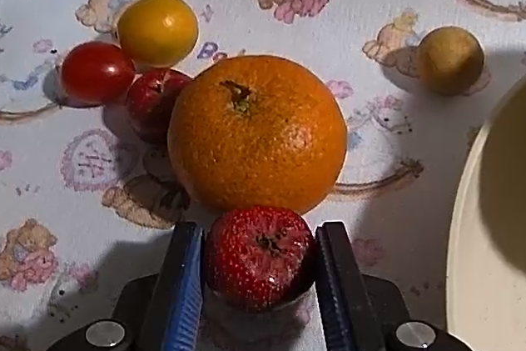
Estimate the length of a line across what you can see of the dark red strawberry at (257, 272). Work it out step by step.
Real size ≈ 2.4 cm
Edge pixels: (257, 311), (259, 206)
Size in the image = √((259 − 257)² + (311 − 206)²) = 105 px
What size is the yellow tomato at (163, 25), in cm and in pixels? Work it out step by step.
Real size ≈ 2.9 cm
Edge pixels: (129, 55), (187, 5)
Size in the image = √((187 − 129)² + (55 − 5)²) = 77 px
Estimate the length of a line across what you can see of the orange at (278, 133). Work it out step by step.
Real size ≈ 4.8 cm
Edge pixels: (168, 130), (346, 136)
Size in the image = √((346 − 168)² + (136 − 130)²) = 178 px
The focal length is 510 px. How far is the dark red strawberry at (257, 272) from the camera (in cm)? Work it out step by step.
Depth = focal length × real size / size in the image = 510 × 2.4 / 105 = 11.7 cm
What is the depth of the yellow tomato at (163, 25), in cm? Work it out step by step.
Depth = focal length × real size / size in the image = 510 × 2.9 / 77 = 19.2 cm
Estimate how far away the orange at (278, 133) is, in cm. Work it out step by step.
Depth = focal length × real size / size in the image = 510 × 4.8 / 178 = 13.8 cm
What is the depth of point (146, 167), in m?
0.17
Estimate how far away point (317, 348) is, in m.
0.12
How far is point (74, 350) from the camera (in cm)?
7.0
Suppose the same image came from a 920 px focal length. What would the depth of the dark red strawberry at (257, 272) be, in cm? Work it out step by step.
Depth = focal length × real size / size in the image = 920 × 2.4 / 105 = 21.0 cm
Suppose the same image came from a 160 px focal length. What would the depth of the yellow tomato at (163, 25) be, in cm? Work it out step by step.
Depth = focal length × real size / size in the image = 160 × 2.9 / 77 = 6.0 cm
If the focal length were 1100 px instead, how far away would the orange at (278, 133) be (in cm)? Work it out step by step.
Depth = focal length × real size / size in the image = 1100 × 4.8 / 178 = 29.7 cm
